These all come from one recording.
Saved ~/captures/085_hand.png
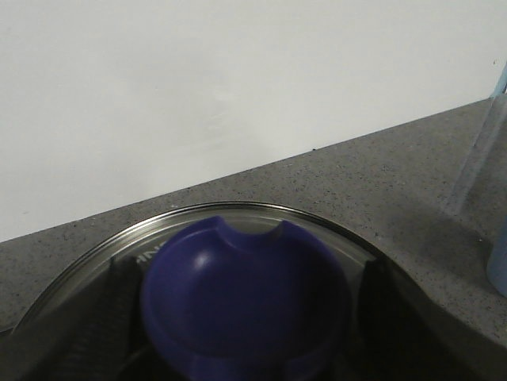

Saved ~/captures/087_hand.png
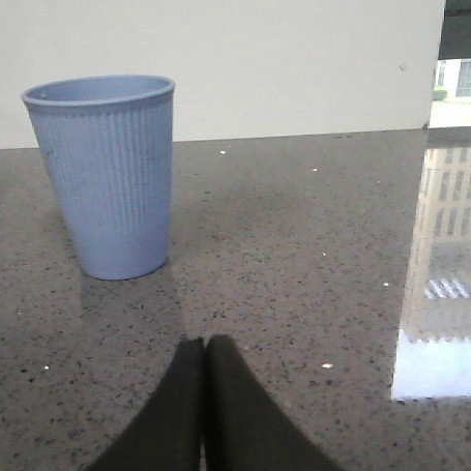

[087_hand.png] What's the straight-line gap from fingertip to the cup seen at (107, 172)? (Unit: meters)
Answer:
0.167 m
